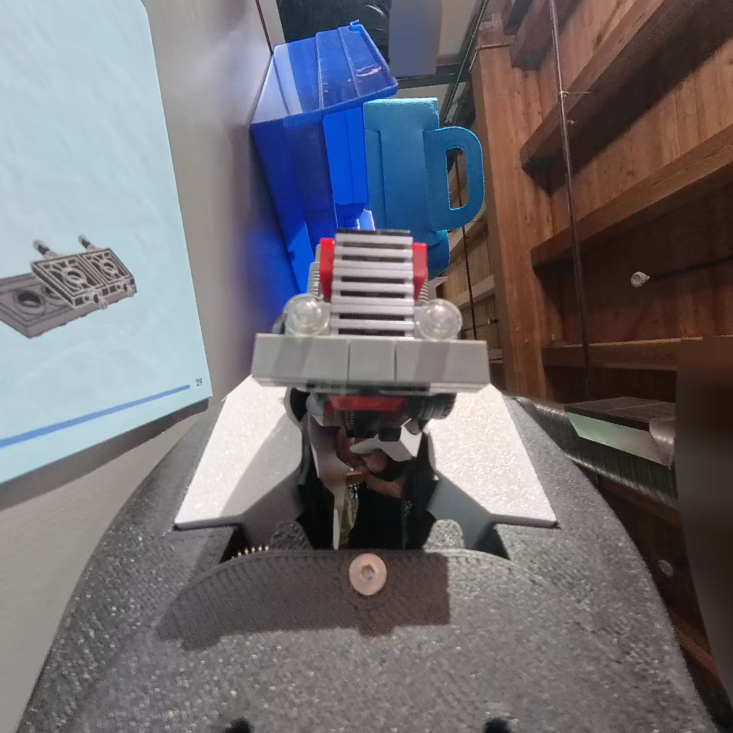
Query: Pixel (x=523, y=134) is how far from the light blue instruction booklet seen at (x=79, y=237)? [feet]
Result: Roughly 16.7 ft.
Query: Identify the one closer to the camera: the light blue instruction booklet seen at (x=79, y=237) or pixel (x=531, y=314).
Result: The light blue instruction booklet seen at (x=79, y=237).
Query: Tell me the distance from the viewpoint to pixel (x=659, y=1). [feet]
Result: Roughly 6.7 ft.
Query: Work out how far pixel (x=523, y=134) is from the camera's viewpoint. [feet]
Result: Roughly 12.5 ft.
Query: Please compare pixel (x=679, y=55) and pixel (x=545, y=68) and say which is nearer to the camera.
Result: Pixel (x=679, y=55).
